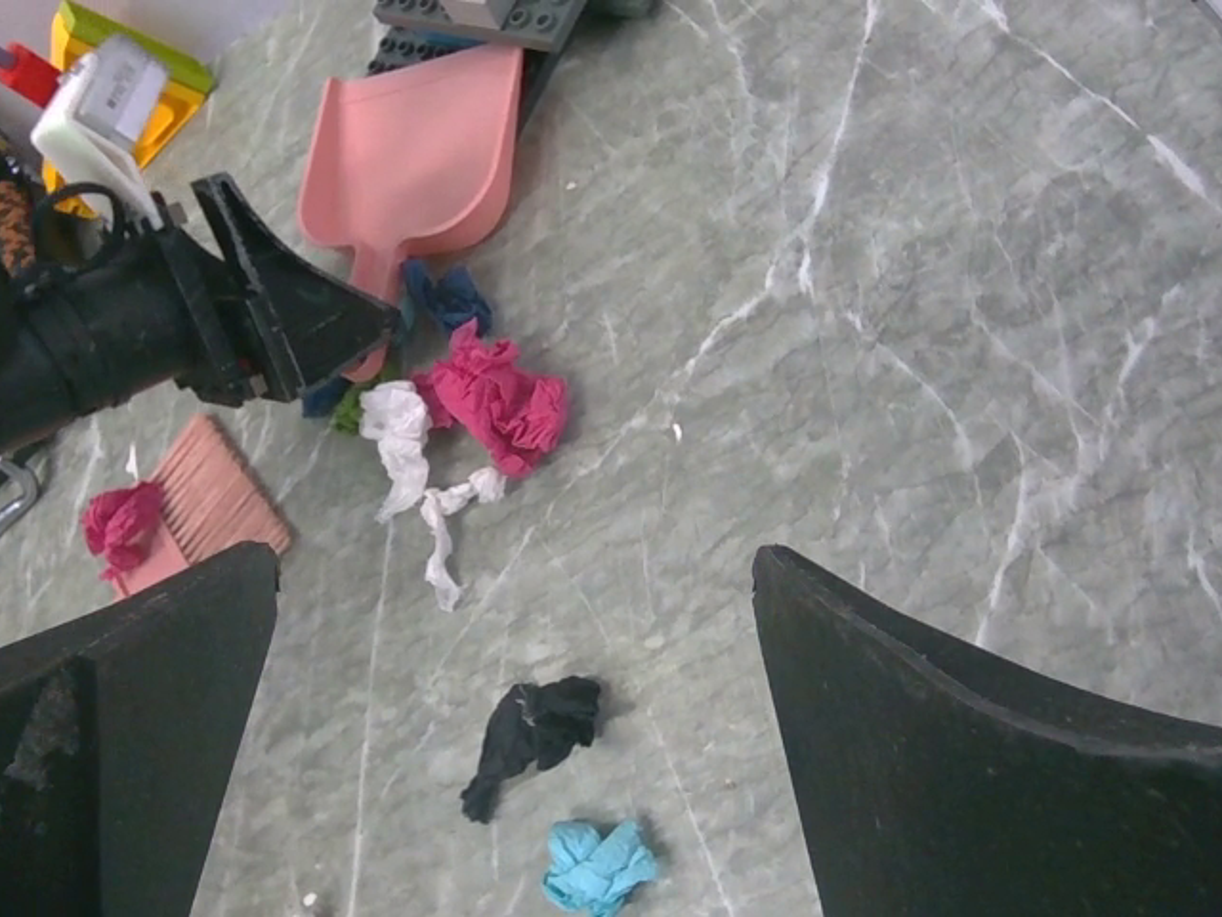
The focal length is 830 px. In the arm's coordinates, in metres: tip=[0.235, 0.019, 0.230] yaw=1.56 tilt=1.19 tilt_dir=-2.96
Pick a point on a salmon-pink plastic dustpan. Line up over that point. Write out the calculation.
Salmon-pink plastic dustpan: at (409, 170)
Where the gripper would land: (767, 635)
Gap right in the image ≈ -0.184 m
Gap up in the image ≈ 0.270 m
Image right, in the arm's axes = (cos(yaw), sin(yaw)) = (cos(1.56), sin(1.56)) = (0.011, 1.000)
Image up, in the arm's axes = (-sin(yaw), cos(yaw)) = (-1.000, 0.011)
Move = gap right × image right + gap up × image up = -0.184 × (0.011, 1.000) + 0.270 × (-1.000, 0.011) = (-0.272, -0.181) m
Goal = tip + move = (0.235, 0.019) + (-0.272, -0.181) = (-0.037, -0.162) m
Length of the move = √((-0.272)² + (-0.181)²) = 0.327 m
Lined up before moving (within 0.02 m)? 0.327 ≥ 0.02, so no
